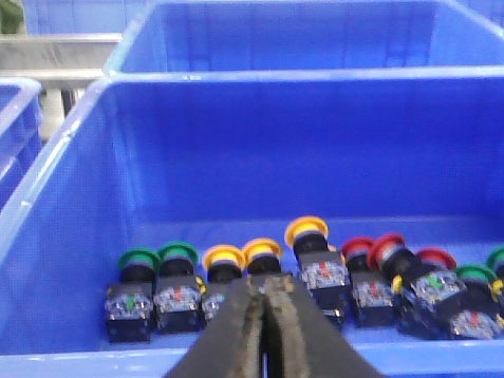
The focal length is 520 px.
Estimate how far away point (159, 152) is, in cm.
48.6
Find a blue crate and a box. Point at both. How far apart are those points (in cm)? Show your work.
Blue crate: at (423, 33), depth ≈ 75.5 cm
Box: at (436, 155), depth ≈ 50.5 cm
Gap in the image plane ≈ 20.6 cm
Depth gap = 75.5 − 50.5 = 25.0 cm
Total distance = √(gap in the image plane² + depth gap²) = √(20.6² + 25.0²) = 32.4 cm
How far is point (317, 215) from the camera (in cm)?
53.7
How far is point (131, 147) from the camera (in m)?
0.48
